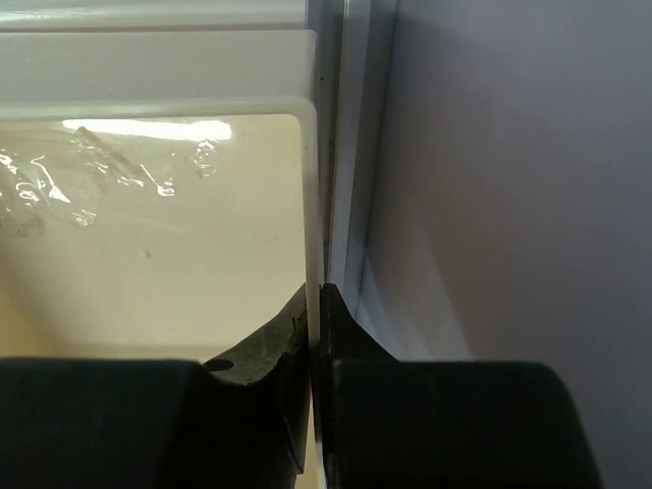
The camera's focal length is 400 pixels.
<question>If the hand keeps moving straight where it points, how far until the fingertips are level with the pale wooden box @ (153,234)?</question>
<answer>3.0 cm</answer>
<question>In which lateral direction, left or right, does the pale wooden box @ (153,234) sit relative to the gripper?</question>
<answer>left</answer>
